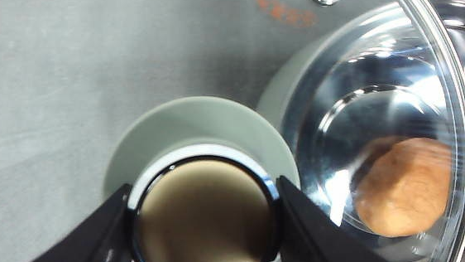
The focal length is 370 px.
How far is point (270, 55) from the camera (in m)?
0.401
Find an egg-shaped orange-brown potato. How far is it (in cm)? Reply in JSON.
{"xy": [405, 186], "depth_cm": 29.1}
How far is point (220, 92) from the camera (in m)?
0.399
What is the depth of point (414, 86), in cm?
31.5
